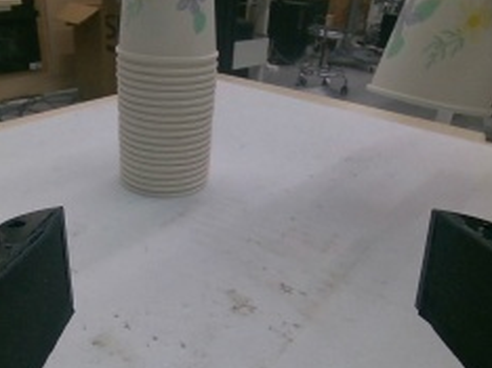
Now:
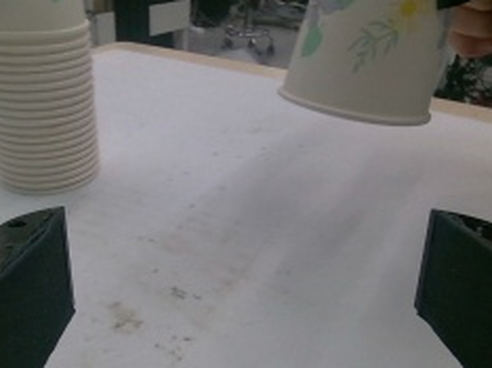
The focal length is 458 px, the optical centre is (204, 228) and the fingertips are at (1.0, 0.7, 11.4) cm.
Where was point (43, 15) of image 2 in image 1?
[185, 44]
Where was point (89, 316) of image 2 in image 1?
[210, 298]
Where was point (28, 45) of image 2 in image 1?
[169, 68]
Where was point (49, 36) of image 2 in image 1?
[187, 62]
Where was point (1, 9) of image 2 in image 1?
[152, 37]
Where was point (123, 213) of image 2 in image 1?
[231, 218]
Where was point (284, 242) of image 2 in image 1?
[378, 256]
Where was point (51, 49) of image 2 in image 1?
[187, 73]
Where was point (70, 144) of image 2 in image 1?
[190, 154]
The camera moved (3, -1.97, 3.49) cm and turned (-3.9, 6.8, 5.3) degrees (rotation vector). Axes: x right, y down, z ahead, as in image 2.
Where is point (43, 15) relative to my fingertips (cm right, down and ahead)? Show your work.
In image 1: (185, 44)
Lens distortion: small
Without the rotation = (185, 44) rotated by (3.9, -6.8, -5.3) degrees = (109, 9)
Parallax in x = 109 − 43 = 66 px
Pixels from centre = 109 − 204 = -95 px
Depth = (focal length × move right − pixels from centre × move ahead) ÷ parallax = (458 × 3 − (-95) × 3.49) ÷ 66 = (1374 − (-331.55)) ÷ 66 = 1705.55 ÷ 66 = 25.8 cm
Right of the camera ≈ -9.2 cm
Down from the camera ≈ -12.1 cm
From the fingertips = (right, down, depth) − fingertips = (-9.2, -12.1, 25.8) − (1.0, 0.7, 11.4) = (-10.2, -12.8, 14.4) cm
Between the fingers? no
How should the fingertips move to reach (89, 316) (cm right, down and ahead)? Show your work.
In image 1: (210, 298)
Lens distortion: small
Without the rotation = (210, 298) rotated by (3.9, -6.8, -5.3) degrees = (161, 268)
Parallax in x = 161 − 89 = 72 px
Pixels from centre = 161 − 204 = -43 px
Depth = (focal length × move right − pixels from centre × move ahead) ÷ parallax = (458 × 3 − (-43) × 3.49) ÷ 72 = (1374 − (-150.07)) ÷ 72 = 1524.07 ÷ 72 = 21.2 cm
Right of the camera = (x − centre x) × depth ÷ focal length = (89 − 204) × 21.2 ÷ 458 = -5.3 cm
Down from the camera = (y − centre y) × depth ÷ focal length = (316 − 228) × 21.2 ÷ 458 = 4.1 cm
From the fingertips = (right, down, depth) − fingertips = (-5.3, 4.1, 21.2) − (1.0, 0.7, 11.4) = (-6.3, 3.4, 9.8) cm
Between the fingers? no
